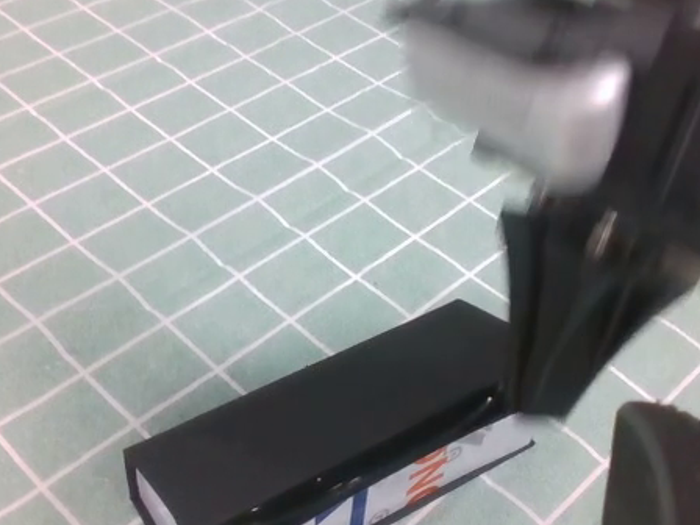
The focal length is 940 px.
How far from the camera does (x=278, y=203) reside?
0.54 metres

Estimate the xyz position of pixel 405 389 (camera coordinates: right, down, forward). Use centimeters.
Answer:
(2.3, 5.3, 39.3)

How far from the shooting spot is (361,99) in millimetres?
615

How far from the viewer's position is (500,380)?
40.0 cm

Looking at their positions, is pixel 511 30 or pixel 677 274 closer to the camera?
pixel 511 30

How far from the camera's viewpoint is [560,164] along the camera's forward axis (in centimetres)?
23.4

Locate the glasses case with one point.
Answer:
(322, 433)

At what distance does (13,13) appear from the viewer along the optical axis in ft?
2.16

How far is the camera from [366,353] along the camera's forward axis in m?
0.41

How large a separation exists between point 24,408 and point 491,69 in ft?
0.93

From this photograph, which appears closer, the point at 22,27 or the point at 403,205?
the point at 403,205

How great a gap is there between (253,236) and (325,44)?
0.667 ft

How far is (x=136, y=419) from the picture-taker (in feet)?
1.39

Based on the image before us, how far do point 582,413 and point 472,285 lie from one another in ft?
0.30

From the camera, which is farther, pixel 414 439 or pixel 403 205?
pixel 403 205

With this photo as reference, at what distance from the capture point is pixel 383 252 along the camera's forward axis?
514 millimetres

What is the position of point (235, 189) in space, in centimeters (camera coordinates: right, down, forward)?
(-6.6, -4.2, 54.2)
